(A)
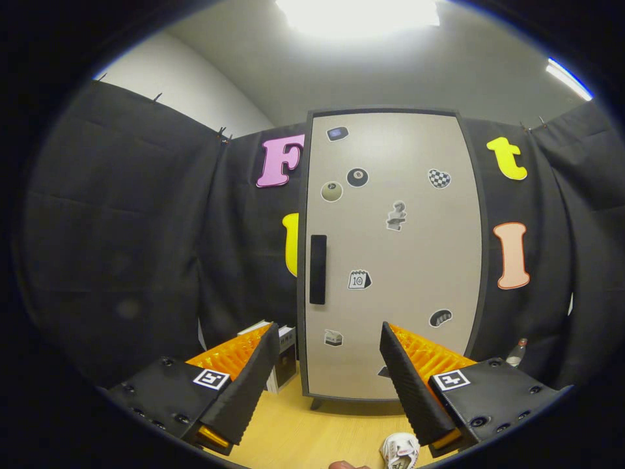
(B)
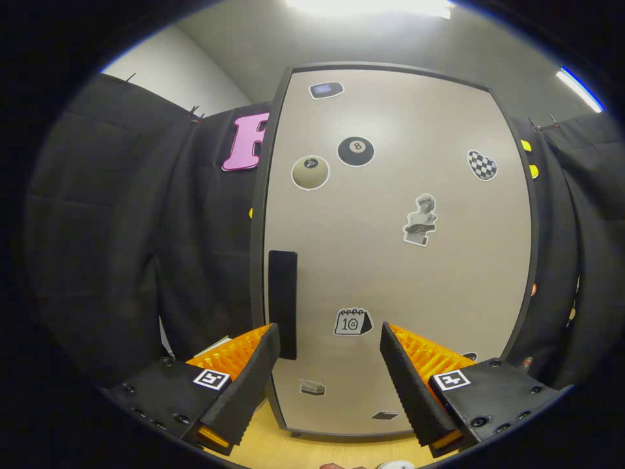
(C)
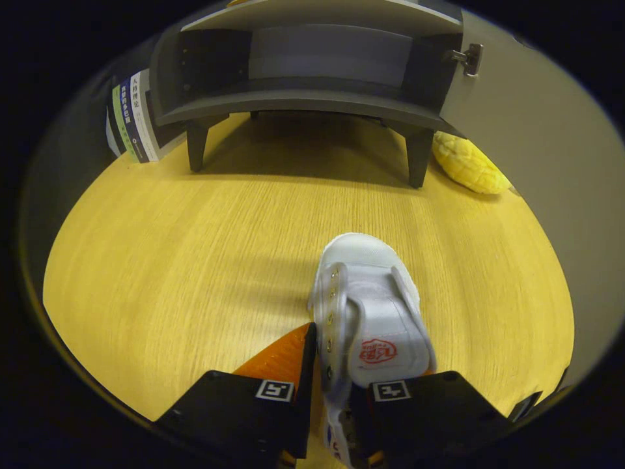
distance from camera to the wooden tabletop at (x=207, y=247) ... 7.9 in
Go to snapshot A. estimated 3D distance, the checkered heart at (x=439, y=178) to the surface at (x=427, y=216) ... 3.9 in
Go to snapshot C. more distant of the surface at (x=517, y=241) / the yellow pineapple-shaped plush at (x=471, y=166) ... the yellow pineapple-shaped plush at (x=471, y=166)
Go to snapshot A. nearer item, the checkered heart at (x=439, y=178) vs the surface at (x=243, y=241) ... the checkered heart at (x=439, y=178)
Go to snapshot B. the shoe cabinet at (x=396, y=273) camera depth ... 8.6 in
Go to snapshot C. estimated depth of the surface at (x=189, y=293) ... 6.6 in
